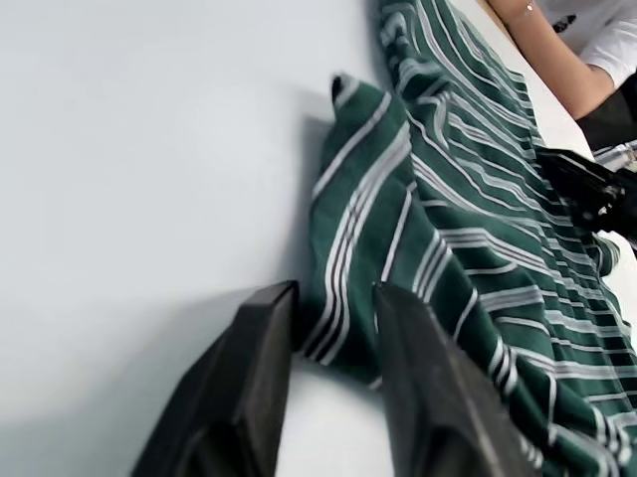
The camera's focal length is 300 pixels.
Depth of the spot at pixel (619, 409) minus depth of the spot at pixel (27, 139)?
0.133 m.

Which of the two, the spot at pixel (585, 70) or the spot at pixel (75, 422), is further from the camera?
The spot at pixel (585, 70).

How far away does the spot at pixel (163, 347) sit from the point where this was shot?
0.082 m.

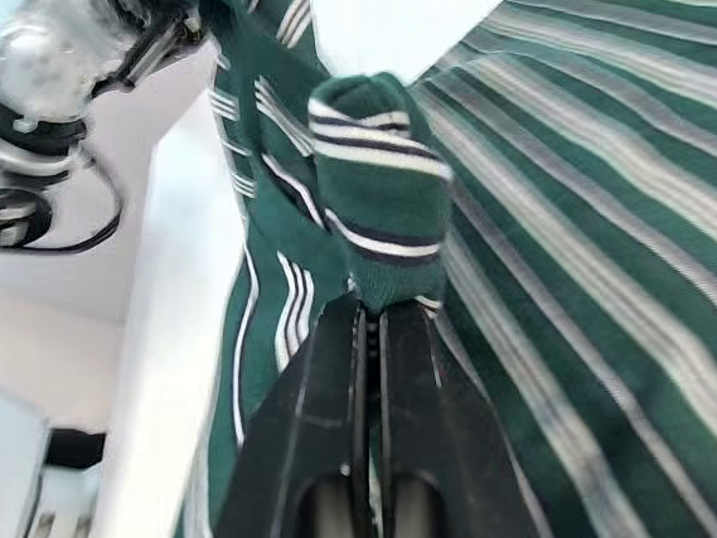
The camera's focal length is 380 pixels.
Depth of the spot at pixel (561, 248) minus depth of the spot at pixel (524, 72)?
-0.060 m.

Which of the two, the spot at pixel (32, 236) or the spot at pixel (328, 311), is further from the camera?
The spot at pixel (32, 236).

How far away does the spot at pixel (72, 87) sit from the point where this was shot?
0.262 m.

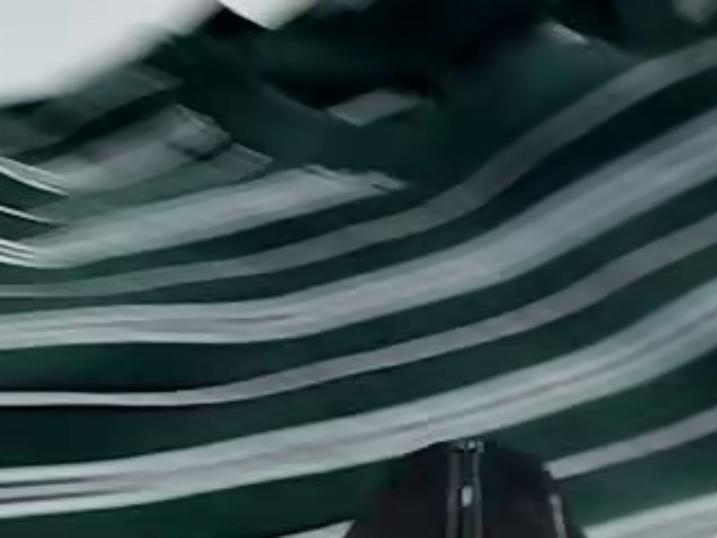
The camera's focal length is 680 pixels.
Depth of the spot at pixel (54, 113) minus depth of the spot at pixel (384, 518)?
0.151 m.

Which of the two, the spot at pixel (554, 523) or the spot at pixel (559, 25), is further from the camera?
The spot at pixel (559, 25).

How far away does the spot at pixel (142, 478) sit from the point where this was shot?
0.137 m.

